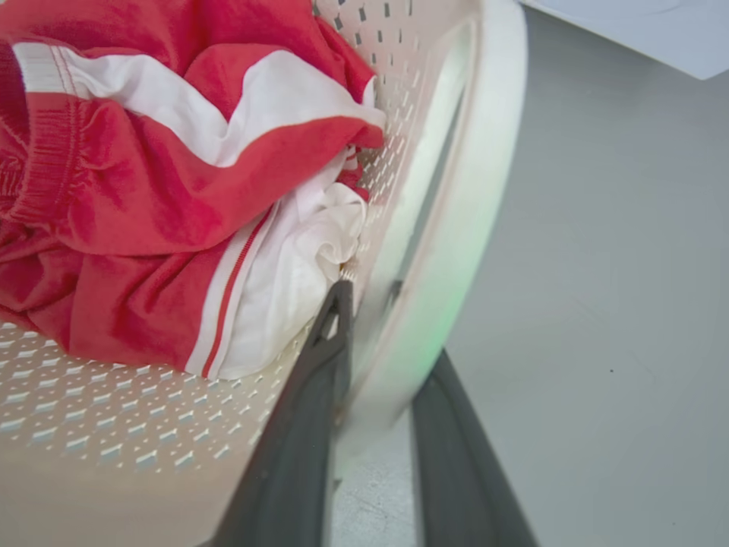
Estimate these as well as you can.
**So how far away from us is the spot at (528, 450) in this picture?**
261 mm

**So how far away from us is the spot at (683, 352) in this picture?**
265 mm

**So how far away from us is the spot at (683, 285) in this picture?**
265 mm

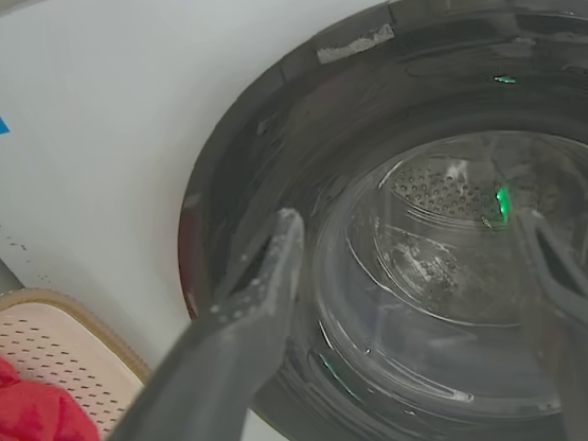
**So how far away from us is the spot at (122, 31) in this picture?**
391 mm

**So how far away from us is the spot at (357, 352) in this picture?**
494 mm

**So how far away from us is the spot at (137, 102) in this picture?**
421 mm

